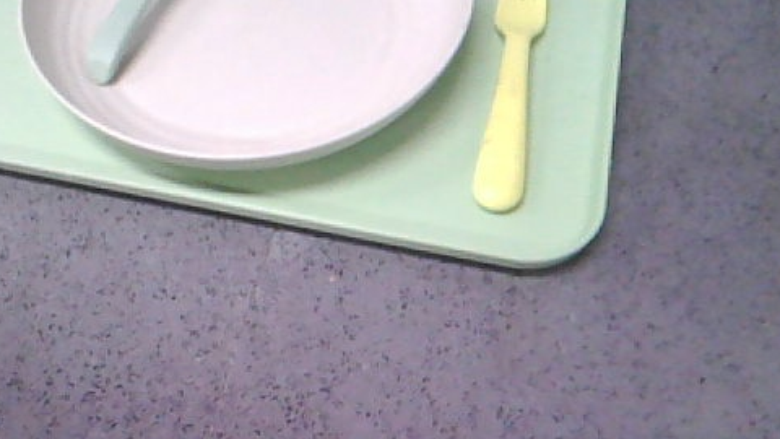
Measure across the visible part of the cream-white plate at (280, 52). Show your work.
Actual size ≈ 19.8 cm
Edge pixels: (31, 56), (450, 56)
Size in pixels = 450 - 31 = 419 px
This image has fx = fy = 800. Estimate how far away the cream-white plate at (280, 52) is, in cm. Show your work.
Distance = focal length × actual size / size in pixels = 800 × 19.8 / 419 = 37.8 cm
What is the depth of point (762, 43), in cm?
40.2
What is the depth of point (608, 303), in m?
0.337
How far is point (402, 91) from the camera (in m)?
0.389
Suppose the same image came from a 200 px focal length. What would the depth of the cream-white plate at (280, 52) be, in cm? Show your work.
Distance = focal length × actual size / size in pixels = 200 × 19.8 / 419 = 9.5 cm
